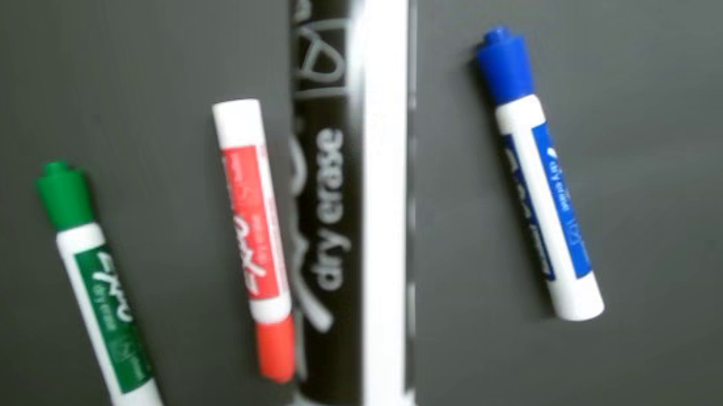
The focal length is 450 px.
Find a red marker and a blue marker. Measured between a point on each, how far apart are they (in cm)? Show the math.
Red marker: pixel (256, 236), depth ≈ 18.5 cm
Blue marker: pixel (537, 170), depth ≈ 17.7 cm
Gap in the image plane ≈ 11.4 cm
Depth gap = 18.5 - 17.7 = 0.8 cm
Distance = √(gap in the image plane² + depth gap²) = √(11.4² + 0.8²) = 11.4 cm
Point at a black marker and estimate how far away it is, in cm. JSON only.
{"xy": [349, 191], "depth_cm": 6.1}
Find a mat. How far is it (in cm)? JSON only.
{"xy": [130, 20], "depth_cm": 19.4}
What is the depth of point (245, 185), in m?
0.182
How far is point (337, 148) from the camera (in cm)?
6.1
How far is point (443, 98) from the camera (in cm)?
19.3
